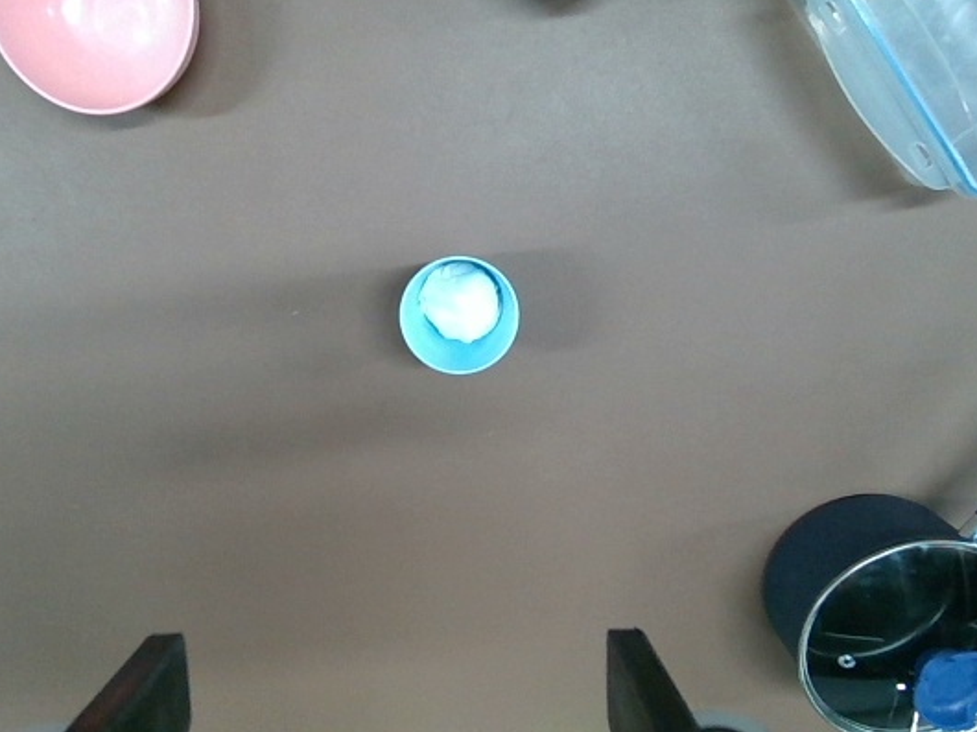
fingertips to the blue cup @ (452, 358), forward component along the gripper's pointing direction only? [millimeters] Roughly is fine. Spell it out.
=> three hundred sixty-two millimetres
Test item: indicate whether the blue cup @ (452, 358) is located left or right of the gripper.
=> right
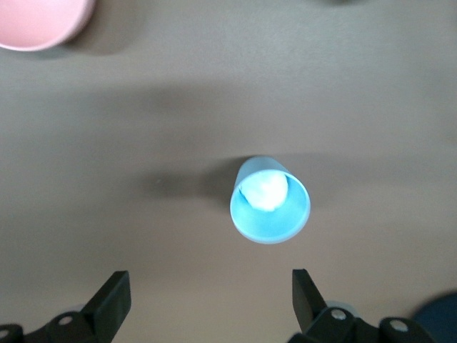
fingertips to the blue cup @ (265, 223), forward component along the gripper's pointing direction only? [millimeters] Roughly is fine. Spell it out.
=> one hundred forty-two millimetres
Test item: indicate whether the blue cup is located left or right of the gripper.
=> right
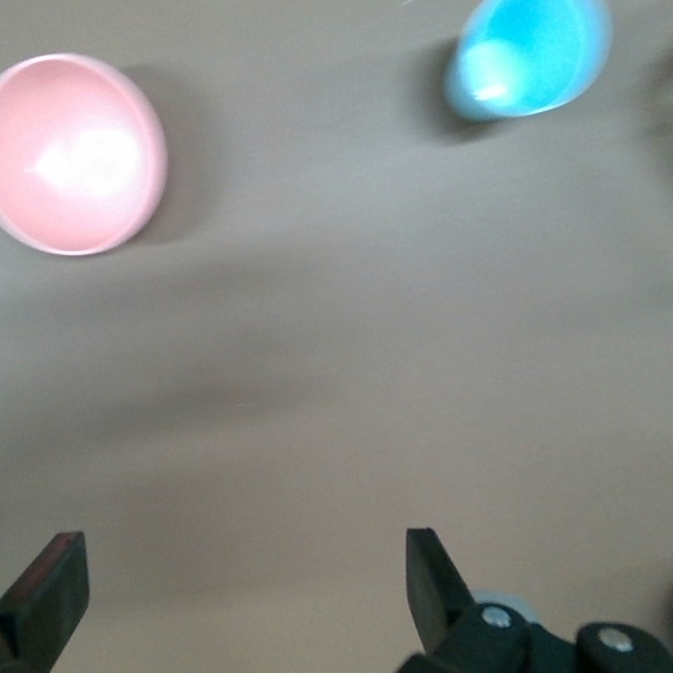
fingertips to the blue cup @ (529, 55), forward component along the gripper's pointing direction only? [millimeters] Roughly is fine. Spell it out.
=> two hundred thirty-four millimetres
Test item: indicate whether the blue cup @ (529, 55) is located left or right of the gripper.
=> right
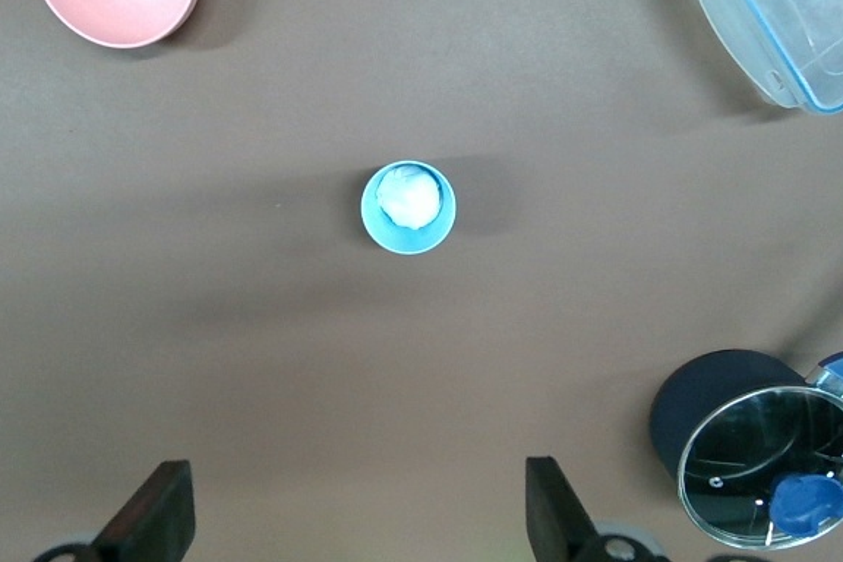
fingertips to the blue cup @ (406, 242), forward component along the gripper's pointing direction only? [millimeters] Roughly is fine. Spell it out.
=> three hundred sixty-two millimetres
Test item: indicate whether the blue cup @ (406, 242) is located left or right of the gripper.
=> right
